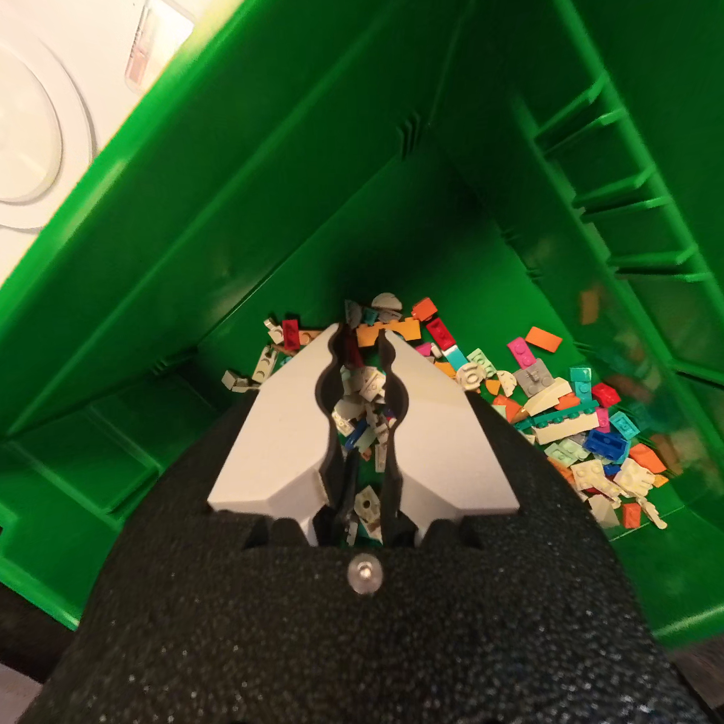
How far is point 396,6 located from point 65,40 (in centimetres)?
16.1

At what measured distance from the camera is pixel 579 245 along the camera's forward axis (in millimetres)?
107

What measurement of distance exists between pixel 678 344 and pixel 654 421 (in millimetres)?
65

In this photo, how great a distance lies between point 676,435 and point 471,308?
0.11 metres

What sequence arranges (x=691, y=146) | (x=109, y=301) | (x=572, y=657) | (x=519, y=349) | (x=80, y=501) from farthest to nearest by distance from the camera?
(x=519, y=349), (x=80, y=501), (x=109, y=301), (x=691, y=146), (x=572, y=657)

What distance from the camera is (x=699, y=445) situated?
129 mm

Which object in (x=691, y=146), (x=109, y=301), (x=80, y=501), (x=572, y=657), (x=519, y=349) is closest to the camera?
(x=572, y=657)

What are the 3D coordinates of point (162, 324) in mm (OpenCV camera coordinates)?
(-77, -14, 117)

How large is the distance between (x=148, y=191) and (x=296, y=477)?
69mm

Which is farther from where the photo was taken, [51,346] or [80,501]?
[80,501]

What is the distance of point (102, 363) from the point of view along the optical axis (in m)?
0.11

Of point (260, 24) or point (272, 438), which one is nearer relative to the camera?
point (260, 24)

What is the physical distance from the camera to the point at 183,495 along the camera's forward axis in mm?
65

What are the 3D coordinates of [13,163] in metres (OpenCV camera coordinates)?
(-0.162, -0.092, 0.142)

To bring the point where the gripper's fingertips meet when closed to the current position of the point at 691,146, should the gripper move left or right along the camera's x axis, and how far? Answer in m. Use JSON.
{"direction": "right", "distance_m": 0.068}

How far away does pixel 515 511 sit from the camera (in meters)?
0.06

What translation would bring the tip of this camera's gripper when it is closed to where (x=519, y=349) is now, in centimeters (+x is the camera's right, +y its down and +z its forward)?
(8.2, 0.9, 0.6)

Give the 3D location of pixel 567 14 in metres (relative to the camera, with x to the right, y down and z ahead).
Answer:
(0.044, -0.074, 0.065)

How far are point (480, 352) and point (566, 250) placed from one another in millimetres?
60

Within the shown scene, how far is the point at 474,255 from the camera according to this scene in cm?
15.0

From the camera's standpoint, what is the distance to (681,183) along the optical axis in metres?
0.07

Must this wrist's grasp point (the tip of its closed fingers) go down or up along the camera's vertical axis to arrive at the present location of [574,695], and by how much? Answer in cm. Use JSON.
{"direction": "down", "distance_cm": 5.7}

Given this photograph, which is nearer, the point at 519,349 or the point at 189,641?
the point at 189,641

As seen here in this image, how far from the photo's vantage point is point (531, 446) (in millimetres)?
77

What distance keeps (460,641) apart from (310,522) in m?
0.13

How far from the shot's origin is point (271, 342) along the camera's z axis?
169 mm

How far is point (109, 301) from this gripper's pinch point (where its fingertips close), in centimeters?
9.8
